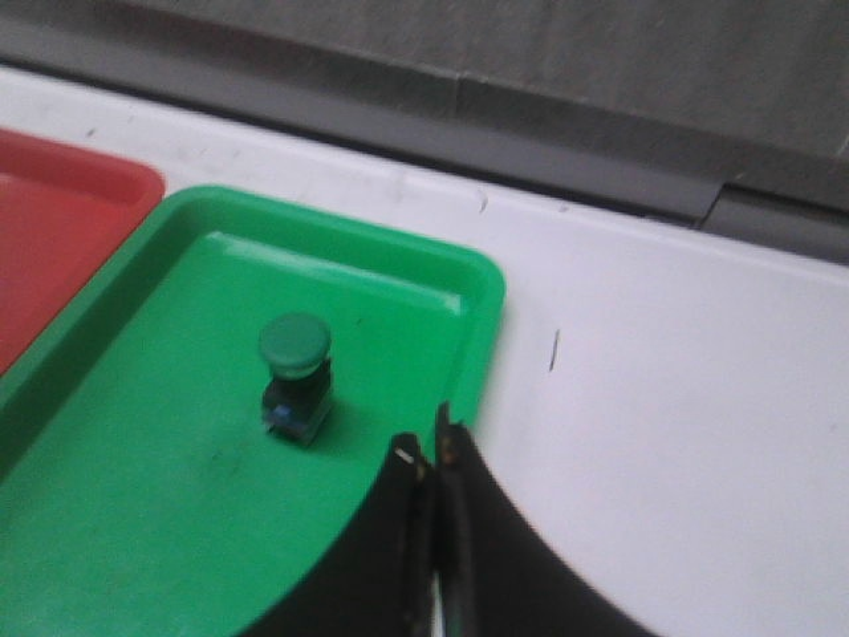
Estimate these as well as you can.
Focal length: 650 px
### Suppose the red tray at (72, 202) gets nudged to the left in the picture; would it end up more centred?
No.

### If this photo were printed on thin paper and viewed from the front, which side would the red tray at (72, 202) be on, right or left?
Left.

